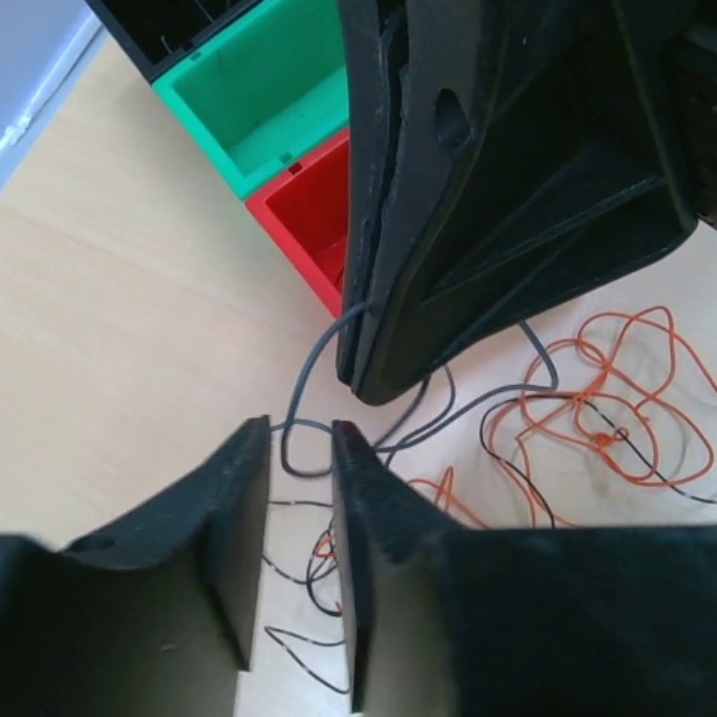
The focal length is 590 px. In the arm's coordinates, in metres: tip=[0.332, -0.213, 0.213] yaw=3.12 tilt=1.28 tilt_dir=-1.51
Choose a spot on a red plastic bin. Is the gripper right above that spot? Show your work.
Red plastic bin: at (299, 206)
Where the gripper would land: (406, 522)
Gap right in the picture ≈ -0.046 m
Gap up in the picture ≈ 0.179 m
Picture right, in the arm's axes = (cos(yaw), sin(yaw)) = (cos(3.12), sin(3.12)) = (-1.000, 0.022)
Picture up, in the arm's axes = (-sin(yaw), cos(yaw)) = (-0.022, -1.000)
Move = gap right * picture right + gap up * picture up = -0.046 * (-1.000, 0.022) + 0.179 * (-0.022, -1.000) = (0.042, -0.180) m
Target = tip + move = (0.332, -0.213) + (0.042, -0.180) = (0.374, -0.393) m
Length of the move = sqrt(0.042^2 + (-0.180)^2) = 0.185 m
Lined up (within 0.02 m)? 0.185 >= 0.02, so no
